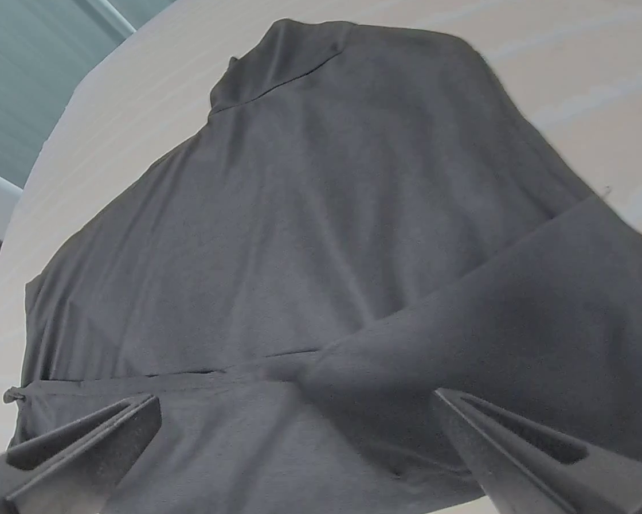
Prompt: What's the distance from my viewpoint to the spot at pixel [508, 167]? A rough figure will do.
Response: approximately 6 inches

Prompt: Need depth of the spot at pixel [474, 147] from the camera. A rough figure will do.
Response: approximately 7 inches

Prompt: Which of these two is further from the camera: the spot at pixel [513, 362], the spot at pixel [227, 294]?
Response: the spot at pixel [227, 294]

Prompt: For my depth test, please say which of the spot at pixel [149, 153] and the spot at pixel [327, 276] is the farther object.
Response: the spot at pixel [149, 153]

